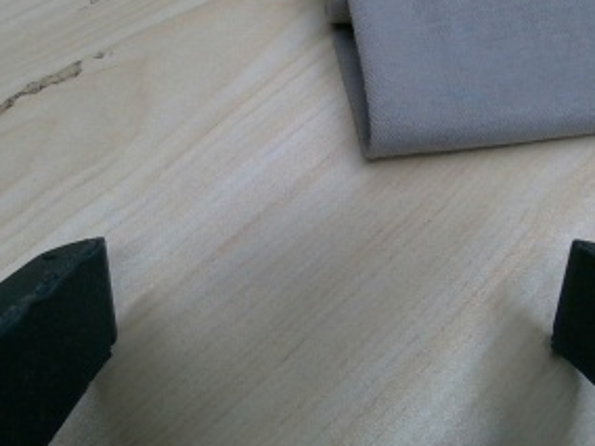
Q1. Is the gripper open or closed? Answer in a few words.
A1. It is open.

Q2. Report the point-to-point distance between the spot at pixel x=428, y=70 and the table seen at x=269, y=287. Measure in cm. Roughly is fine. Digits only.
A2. 7

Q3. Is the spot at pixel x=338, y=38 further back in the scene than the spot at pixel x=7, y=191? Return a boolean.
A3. True

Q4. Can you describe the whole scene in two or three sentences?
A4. A pale wooden surface with diagonal grain fills most of the view, with a dark crack or knot near the upper left. A folded grey cloth lies at the upper right. Two dark gripper fingers reach in from the lower left and right edges.

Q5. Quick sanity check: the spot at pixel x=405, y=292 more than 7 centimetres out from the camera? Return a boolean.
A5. True

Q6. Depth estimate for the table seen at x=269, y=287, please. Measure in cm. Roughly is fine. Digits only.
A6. 11

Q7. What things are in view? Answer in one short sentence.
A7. A folded grey cloth, a light wooden surface and two black gripper fingers are in view.

